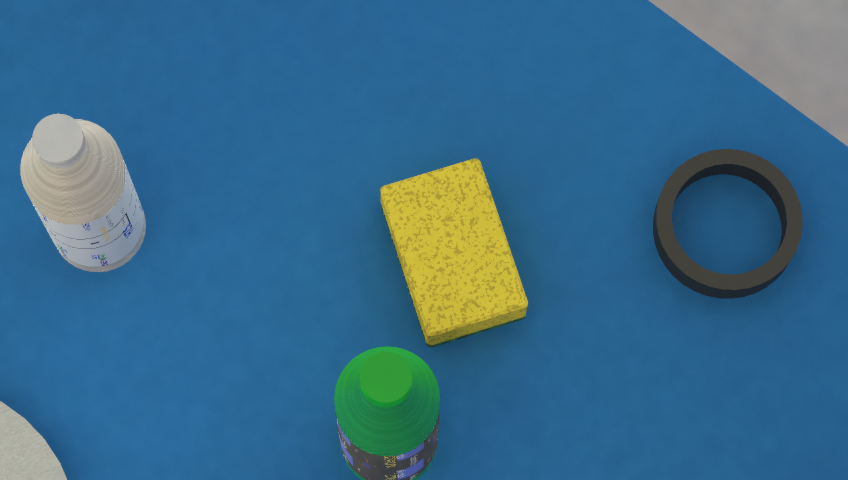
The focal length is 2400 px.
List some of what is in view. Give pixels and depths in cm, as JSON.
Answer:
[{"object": "sponge", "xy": [453, 252], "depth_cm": 156.3}, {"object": "bottle", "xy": [83, 193], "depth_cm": 145.2}]

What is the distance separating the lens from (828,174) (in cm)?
161.6

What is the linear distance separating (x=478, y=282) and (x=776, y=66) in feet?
1.792

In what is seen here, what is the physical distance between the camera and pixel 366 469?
1.506 meters

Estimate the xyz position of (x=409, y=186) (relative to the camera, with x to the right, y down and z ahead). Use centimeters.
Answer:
(-1.0, -3.5, 157.5)

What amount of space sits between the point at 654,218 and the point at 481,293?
0.434ft

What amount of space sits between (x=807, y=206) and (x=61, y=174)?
0.506 metres

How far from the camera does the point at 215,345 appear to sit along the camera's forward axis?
1583 millimetres

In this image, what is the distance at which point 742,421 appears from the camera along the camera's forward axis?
61.86 inches

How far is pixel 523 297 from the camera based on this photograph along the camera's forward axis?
1.555m

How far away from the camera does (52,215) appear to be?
1471 millimetres

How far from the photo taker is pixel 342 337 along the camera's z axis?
1585 millimetres

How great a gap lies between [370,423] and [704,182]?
1.102ft

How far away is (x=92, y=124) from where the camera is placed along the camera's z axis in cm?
147.5

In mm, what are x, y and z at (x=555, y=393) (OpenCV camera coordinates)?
(86, 101, 1575)
